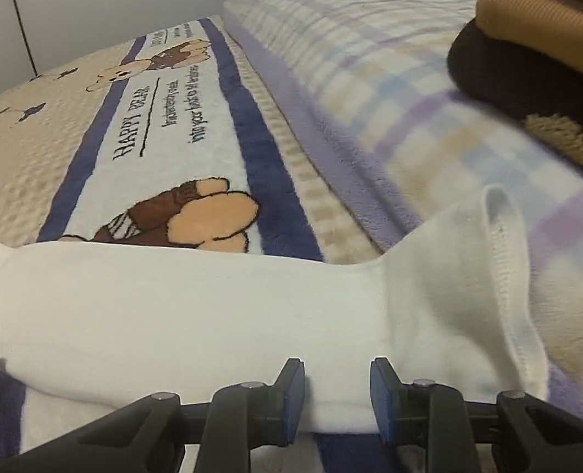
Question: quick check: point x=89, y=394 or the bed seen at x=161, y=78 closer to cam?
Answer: point x=89, y=394

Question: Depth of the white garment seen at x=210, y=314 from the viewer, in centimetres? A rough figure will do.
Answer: ~19 cm

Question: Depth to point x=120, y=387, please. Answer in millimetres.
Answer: ~169 mm

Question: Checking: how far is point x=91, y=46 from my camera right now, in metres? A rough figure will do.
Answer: ~1.36 m

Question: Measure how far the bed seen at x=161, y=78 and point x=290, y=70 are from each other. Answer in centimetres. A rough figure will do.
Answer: ~30 cm

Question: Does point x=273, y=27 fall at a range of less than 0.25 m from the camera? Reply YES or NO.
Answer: NO

